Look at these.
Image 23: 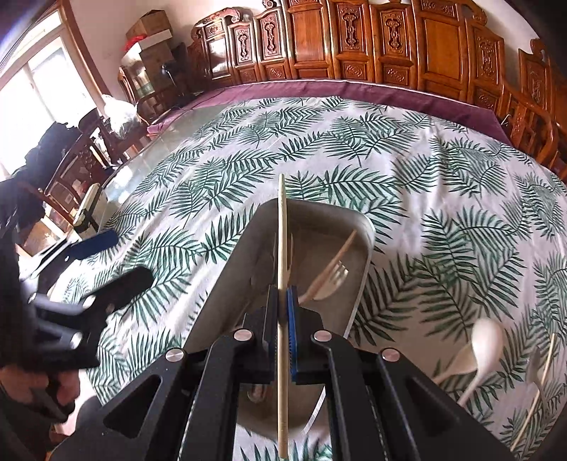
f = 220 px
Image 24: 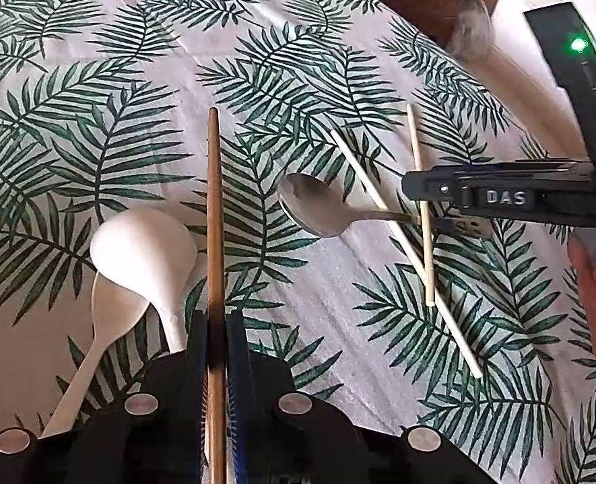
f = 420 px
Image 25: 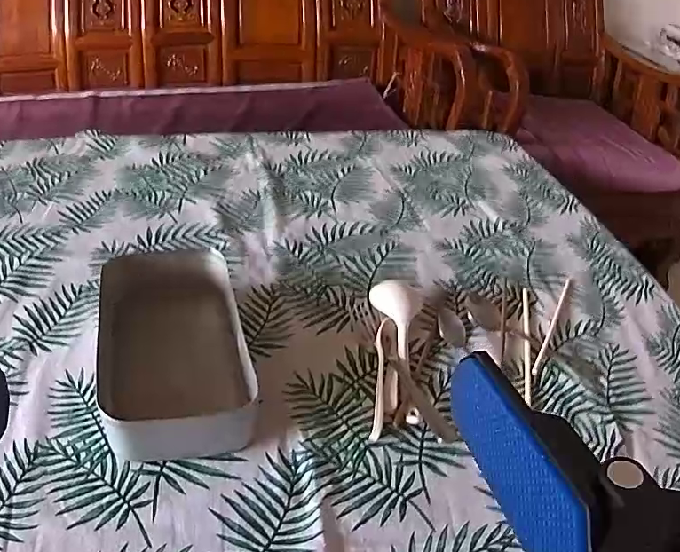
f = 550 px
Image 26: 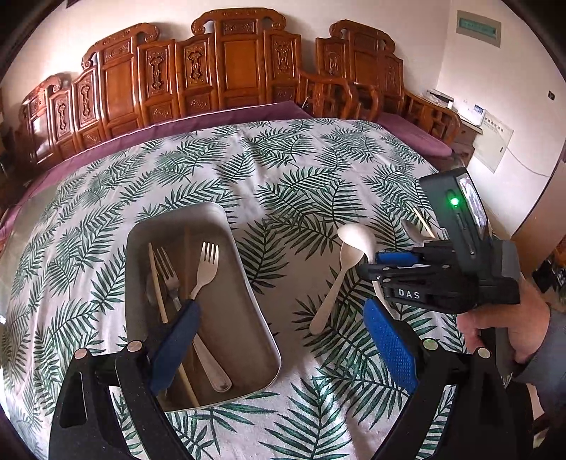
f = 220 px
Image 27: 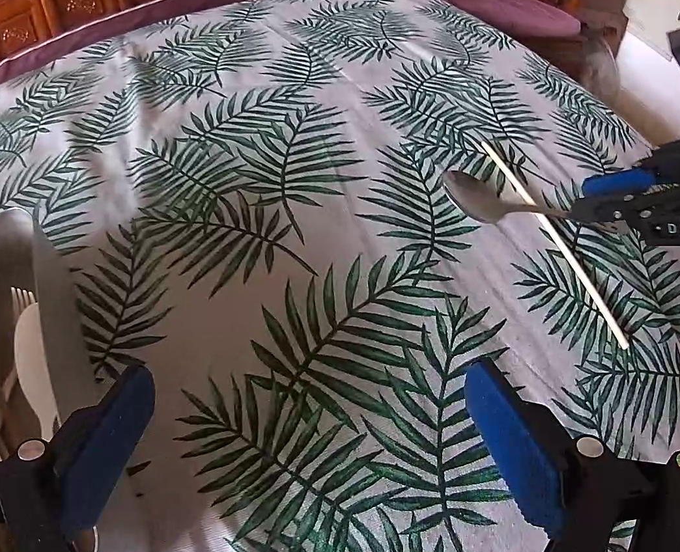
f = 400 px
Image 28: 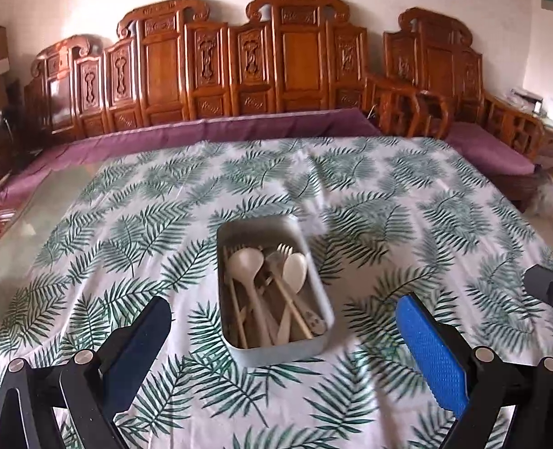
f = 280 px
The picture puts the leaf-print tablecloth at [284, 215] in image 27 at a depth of 250 mm.
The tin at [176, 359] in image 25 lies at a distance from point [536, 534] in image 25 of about 432 mm.
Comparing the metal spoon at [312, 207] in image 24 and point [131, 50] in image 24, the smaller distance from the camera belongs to the metal spoon at [312, 207] in image 24.
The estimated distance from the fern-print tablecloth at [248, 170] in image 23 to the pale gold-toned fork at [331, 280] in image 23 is 246 mm.
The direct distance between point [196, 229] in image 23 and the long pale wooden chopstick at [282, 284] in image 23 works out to 234 mm.
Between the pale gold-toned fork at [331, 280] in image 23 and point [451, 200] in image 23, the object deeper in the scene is point [451, 200] in image 23.
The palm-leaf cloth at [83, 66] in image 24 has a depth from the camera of 274 mm.
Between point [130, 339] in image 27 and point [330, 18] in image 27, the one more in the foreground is point [130, 339] in image 27.
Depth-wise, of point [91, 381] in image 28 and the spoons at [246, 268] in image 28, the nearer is point [91, 381] in image 28.
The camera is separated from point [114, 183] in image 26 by 365 mm.
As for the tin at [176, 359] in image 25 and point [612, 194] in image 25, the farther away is point [612, 194] in image 25.
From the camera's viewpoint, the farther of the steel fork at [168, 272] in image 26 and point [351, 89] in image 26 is point [351, 89] in image 26.
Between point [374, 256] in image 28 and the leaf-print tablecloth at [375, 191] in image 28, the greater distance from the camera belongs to the leaf-print tablecloth at [375, 191] in image 28.
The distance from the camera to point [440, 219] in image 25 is 730 mm.
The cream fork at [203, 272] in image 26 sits 237 mm from the camera.
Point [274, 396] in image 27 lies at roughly 186 mm from the camera.
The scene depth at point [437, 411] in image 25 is 461 mm.
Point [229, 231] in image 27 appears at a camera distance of 242 mm.
